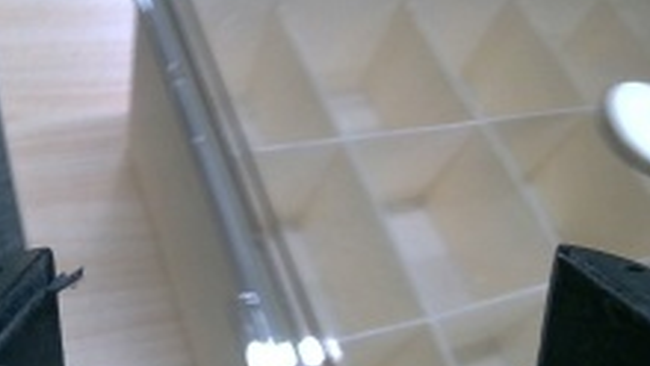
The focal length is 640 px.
3D distance between the point at (19, 329) and the point at (45, 228):
144 millimetres
the point at (468, 36) camera depth:
302 millimetres
the point at (308, 125) camera distance:
226 millimetres
the point at (45, 228) observed depth:
207 millimetres
